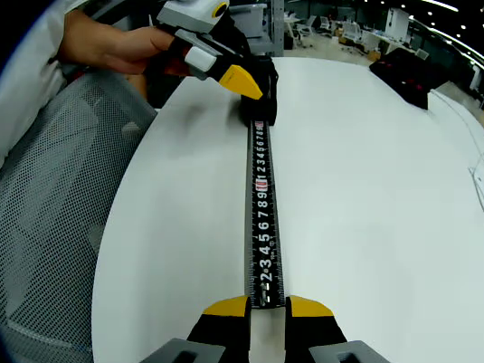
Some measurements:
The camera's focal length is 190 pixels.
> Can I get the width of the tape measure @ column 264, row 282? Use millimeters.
23 millimeters
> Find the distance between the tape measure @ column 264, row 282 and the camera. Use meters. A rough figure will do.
0.12 meters
